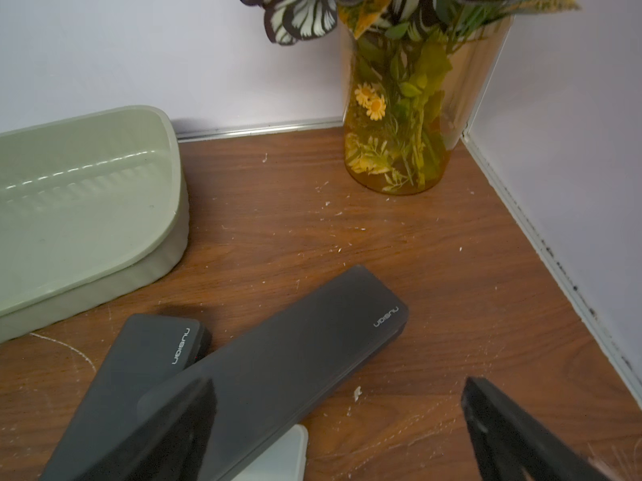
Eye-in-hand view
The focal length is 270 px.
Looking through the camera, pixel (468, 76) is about 25.4 centimeters away.
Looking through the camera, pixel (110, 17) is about 33.6 centimeters away.
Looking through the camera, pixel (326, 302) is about 22.8 centimeters away.
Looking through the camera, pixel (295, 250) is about 30.9 centimeters away.
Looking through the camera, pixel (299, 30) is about 19.4 centimeters away.
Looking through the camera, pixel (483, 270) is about 28.3 centimeters away.
